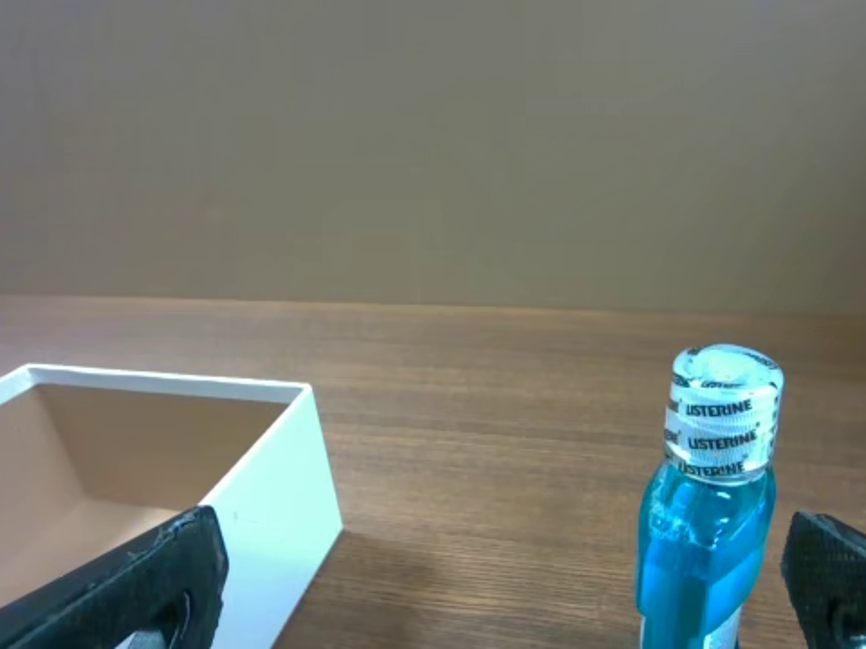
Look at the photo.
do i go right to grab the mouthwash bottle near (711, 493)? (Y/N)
Y.
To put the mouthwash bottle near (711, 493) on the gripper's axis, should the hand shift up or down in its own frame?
For pointing at the mouthwash bottle near (711, 493), the required vertical shift in the tool frame is down.
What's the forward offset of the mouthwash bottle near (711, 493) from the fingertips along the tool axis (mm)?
For the fingertips to be even with the mouthwash bottle near (711, 493), the arm must advance 59 millimetres.
